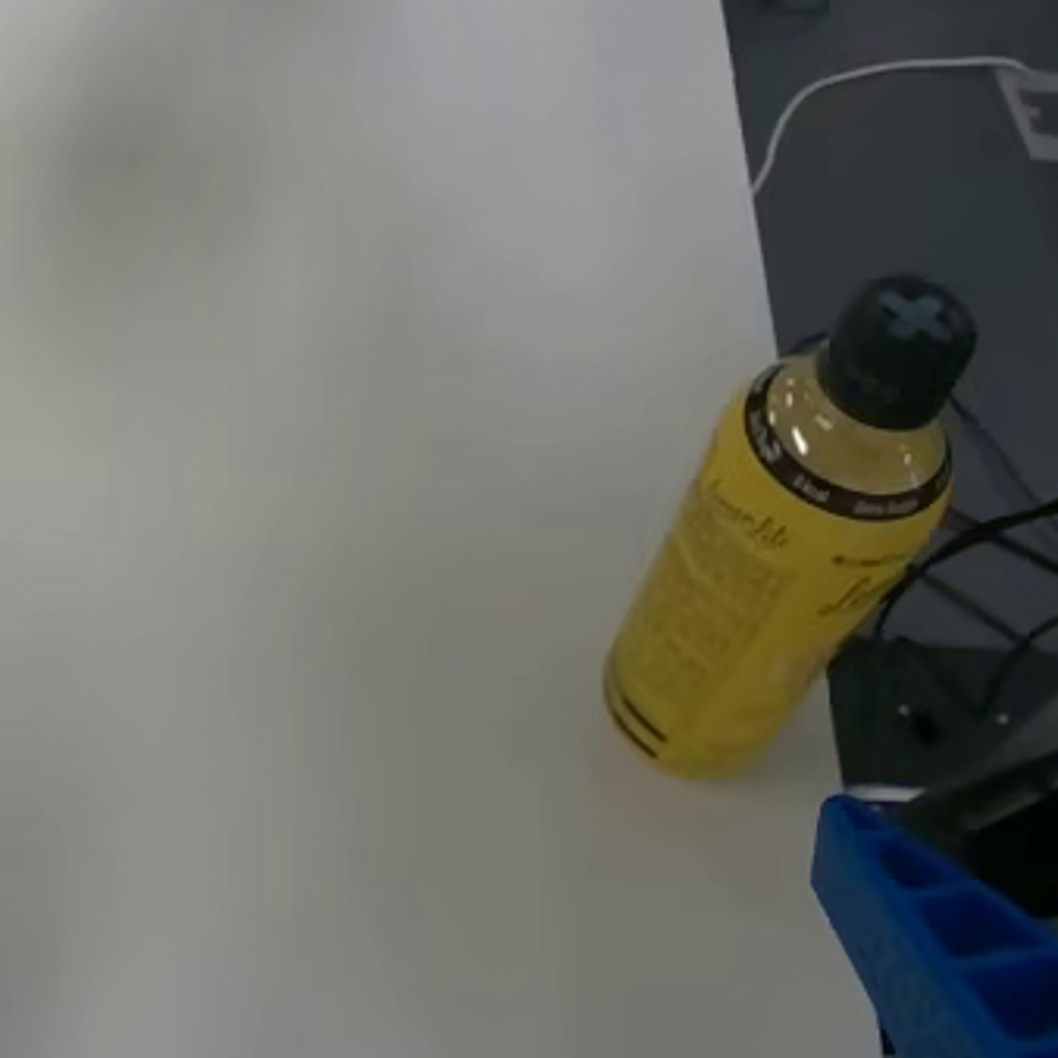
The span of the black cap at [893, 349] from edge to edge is 3.0 cm.
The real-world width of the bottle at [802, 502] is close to 5.9 cm.
